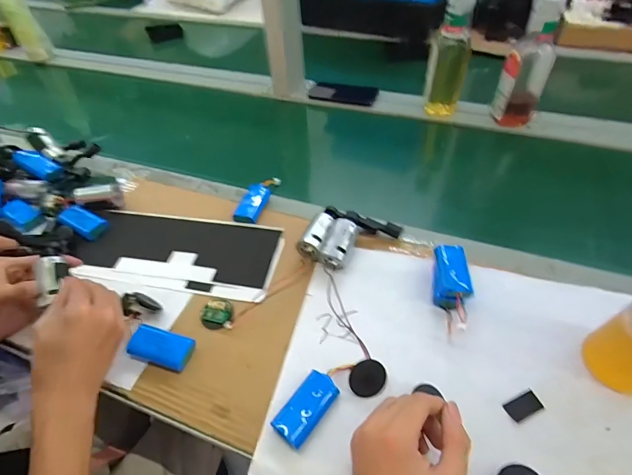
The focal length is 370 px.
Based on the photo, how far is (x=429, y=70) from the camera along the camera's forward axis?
2.290 ft

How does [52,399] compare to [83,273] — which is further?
[83,273]

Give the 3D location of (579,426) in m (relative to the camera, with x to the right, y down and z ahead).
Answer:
(0.244, 0.175, 0.346)

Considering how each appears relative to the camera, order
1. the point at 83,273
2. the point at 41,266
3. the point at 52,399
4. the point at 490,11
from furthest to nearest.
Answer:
the point at 490,11 → the point at 83,273 → the point at 41,266 → the point at 52,399

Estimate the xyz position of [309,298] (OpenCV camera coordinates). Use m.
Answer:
(-0.008, 0.074, 0.455)

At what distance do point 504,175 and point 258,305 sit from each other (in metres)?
0.619

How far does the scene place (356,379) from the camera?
0.375 meters

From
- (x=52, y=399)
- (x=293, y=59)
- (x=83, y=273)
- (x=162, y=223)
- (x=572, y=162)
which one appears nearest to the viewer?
(x=52, y=399)

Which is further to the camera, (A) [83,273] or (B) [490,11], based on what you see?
(B) [490,11]

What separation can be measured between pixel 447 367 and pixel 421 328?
50 mm

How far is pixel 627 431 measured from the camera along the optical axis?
1.122ft

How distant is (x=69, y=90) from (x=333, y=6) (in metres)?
0.802

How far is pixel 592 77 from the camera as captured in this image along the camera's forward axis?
42.54 inches

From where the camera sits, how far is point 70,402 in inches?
13.42

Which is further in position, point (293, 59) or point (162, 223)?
point (293, 59)

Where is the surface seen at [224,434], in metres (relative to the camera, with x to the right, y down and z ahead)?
(-0.090, 0.193, 0.367)

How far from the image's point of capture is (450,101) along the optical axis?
0.733 meters

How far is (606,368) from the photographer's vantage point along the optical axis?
0.358 m

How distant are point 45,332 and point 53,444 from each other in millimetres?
97

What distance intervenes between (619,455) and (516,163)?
1.852 feet

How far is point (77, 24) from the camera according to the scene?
1.320 meters

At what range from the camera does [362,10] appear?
936mm

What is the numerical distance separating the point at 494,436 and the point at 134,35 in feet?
5.123
